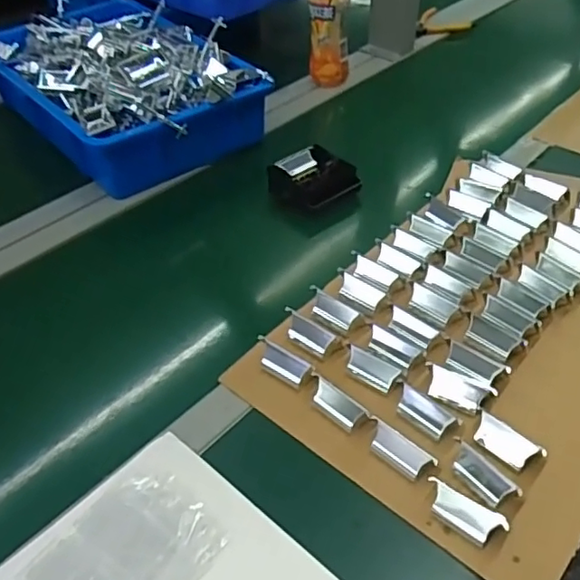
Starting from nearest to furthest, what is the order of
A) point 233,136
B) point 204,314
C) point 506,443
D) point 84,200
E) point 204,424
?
1. point 506,443
2. point 204,424
3. point 84,200
4. point 233,136
5. point 204,314

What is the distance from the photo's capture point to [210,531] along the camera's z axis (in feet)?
1.51

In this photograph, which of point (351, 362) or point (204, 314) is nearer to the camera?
point (351, 362)

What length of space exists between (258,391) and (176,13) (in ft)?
2.49

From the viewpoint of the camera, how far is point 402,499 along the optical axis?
1.559 feet

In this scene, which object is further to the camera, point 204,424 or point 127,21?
point 127,21

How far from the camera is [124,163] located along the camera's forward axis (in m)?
0.79

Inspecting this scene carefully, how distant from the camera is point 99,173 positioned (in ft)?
2.65

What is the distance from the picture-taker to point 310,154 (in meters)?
0.84

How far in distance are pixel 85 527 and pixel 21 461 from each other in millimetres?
708

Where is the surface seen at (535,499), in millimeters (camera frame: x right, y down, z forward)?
(196, 168, 472)

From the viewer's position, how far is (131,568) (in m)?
0.43

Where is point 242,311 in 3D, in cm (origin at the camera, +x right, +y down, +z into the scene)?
(-9.4, 4.3, 121.2)

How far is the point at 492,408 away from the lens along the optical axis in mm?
531

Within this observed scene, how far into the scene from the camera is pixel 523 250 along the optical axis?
2.189 feet

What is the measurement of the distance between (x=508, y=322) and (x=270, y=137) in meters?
0.52

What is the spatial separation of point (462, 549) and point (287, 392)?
198 millimetres

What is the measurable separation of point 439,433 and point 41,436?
2.660ft

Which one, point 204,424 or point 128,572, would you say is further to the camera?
point 204,424

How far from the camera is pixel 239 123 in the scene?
870 mm

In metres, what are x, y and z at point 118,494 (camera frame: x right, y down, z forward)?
(-0.133, 0.159, 0.480)

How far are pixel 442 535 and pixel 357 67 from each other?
0.90 metres

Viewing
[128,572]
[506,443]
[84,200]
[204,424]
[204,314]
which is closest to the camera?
[128,572]
